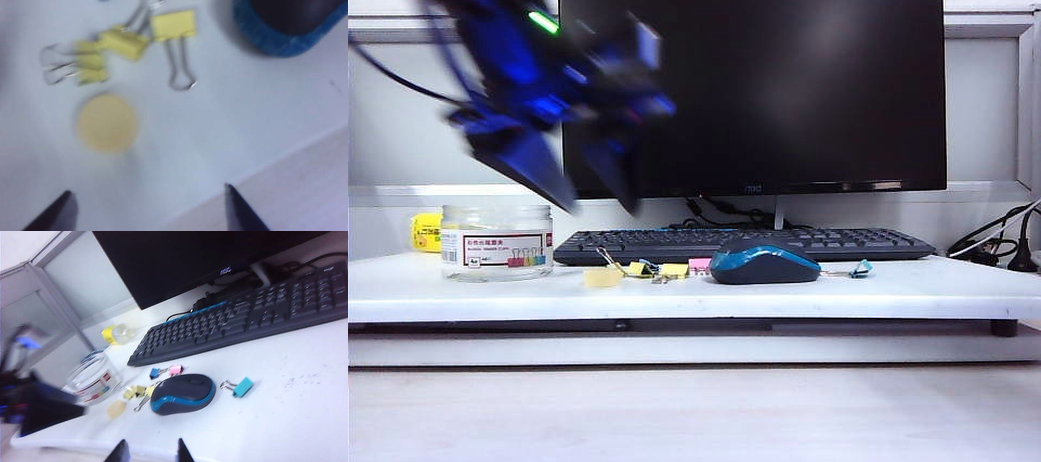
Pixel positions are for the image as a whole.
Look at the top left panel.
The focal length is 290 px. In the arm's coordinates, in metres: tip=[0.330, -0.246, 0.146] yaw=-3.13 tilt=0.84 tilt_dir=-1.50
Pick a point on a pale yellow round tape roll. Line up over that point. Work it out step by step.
Pale yellow round tape roll: pixel (107, 124)
Going straight down, the gripper lands at: (169, 190)
Error right in the picture: about -0.035 m
Error up in the picture: about 0.034 m
Picture right, in the arm's axes = (cos(yaw), sin(yaw)) = (cos(-3.13), sin(-3.13)) = (-1.000, -0.012)
Picture up, in the arm's axes = (-sin(yaw), cos(yaw)) = (0.012, -1.000)
Move = error right * picture right + error up * picture up = -0.035 * (-1.000, -0.012) + 0.034 * (0.012, -1.000) = (0.035, -0.034) m
Target = tip + move = (0.330, -0.246) + (0.035, -0.034) = (0.365, -0.280) m
Length of the move = sqrt(0.035^2 + (-0.034)^2) = 0.049 m
Already lined up (within 0.02 m)? 0.049 >= 0.02, so no
